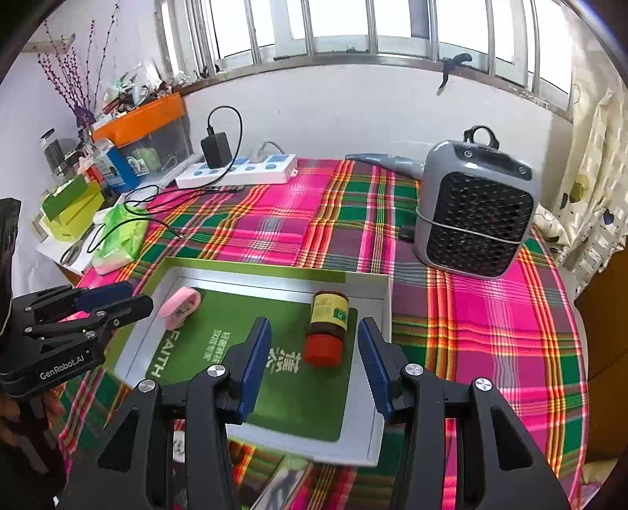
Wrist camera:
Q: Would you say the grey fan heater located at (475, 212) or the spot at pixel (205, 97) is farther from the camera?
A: The spot at pixel (205, 97).
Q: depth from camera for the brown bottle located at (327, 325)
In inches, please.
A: ~6.7 inches.
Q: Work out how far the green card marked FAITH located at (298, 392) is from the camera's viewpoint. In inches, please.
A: ~6.5 inches.
